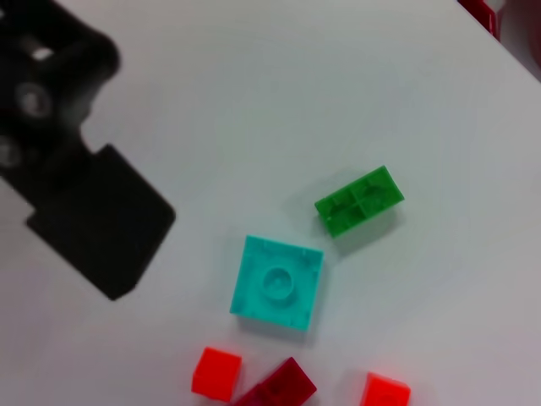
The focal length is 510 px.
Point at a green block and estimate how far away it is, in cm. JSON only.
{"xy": [373, 194], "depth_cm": 20.5}
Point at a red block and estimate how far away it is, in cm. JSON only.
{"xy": [218, 367], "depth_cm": 20.2}
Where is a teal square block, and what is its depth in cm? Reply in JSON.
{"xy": [279, 274], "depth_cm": 20.8}
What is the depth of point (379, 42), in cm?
22.1
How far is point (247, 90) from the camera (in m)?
0.223
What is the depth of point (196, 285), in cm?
21.5
